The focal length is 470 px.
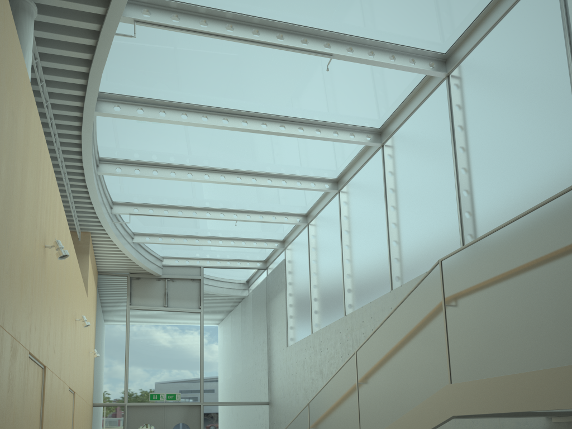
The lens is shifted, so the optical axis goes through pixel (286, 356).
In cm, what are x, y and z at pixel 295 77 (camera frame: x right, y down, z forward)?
(13, -377, 642)

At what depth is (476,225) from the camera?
225 inches

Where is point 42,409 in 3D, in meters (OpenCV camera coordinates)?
(-2.46, 0.54, 4.80)

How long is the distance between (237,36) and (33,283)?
3.61 meters

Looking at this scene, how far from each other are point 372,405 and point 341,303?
15.4 ft

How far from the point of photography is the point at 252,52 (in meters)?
5.89

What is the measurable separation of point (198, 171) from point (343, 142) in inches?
106

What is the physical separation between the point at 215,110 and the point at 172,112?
2.05ft

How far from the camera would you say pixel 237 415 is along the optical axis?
1332cm

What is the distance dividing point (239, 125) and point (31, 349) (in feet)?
15.7

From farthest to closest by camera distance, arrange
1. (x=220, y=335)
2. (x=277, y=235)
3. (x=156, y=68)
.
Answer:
(x=220, y=335) → (x=277, y=235) → (x=156, y=68)

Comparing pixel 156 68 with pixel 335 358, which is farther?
pixel 335 358

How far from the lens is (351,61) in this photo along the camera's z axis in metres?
5.89

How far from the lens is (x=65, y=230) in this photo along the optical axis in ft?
19.7

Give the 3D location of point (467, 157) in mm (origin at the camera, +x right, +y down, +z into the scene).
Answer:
(2255, -2472, 5903)

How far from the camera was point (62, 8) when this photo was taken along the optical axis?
4581mm

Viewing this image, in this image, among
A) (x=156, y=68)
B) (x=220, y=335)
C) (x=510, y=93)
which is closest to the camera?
(x=510, y=93)

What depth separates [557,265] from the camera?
2.78 m

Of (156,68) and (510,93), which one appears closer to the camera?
(510,93)

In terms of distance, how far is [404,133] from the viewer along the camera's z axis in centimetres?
729

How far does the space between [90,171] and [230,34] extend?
10.7ft

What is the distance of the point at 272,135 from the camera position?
7745 mm

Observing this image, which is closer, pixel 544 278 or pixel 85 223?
pixel 544 278
